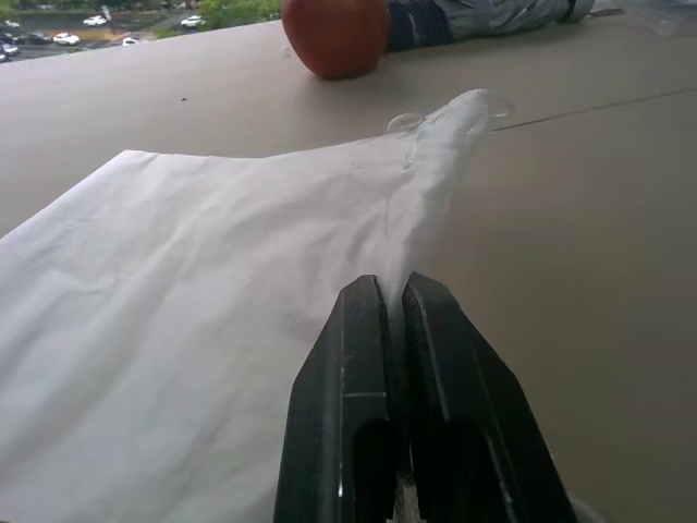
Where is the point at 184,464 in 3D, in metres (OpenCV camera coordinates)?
(-0.036, 0.044, 0.093)

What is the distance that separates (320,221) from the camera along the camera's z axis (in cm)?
16.1

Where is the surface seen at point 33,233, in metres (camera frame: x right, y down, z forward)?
(-0.151, -0.013, 0.204)

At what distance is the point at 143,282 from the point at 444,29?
378 mm

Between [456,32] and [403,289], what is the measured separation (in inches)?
16.30

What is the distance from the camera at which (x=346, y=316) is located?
0.248ft

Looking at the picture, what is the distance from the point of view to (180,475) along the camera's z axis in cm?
9.2

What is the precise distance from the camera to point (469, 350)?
2.65 inches

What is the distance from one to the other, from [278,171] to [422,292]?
149 millimetres

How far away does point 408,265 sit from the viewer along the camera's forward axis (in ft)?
0.303

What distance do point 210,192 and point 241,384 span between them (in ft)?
0.425

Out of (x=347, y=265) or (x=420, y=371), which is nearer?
(x=420, y=371)

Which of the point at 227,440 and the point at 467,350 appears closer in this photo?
the point at 467,350

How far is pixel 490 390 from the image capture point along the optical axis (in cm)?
6.2

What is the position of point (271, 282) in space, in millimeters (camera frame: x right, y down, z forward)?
(-25, 7, 143)

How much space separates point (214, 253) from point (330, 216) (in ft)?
0.163

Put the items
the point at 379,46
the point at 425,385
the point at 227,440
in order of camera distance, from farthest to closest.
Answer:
the point at 379,46
the point at 227,440
the point at 425,385

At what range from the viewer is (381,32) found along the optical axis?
346 mm

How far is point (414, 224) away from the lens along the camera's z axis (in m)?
0.101

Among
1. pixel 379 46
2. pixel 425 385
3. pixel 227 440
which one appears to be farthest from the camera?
pixel 379 46

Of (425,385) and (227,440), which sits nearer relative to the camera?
(425,385)

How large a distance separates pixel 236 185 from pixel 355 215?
8.5cm

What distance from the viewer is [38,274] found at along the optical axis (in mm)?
181
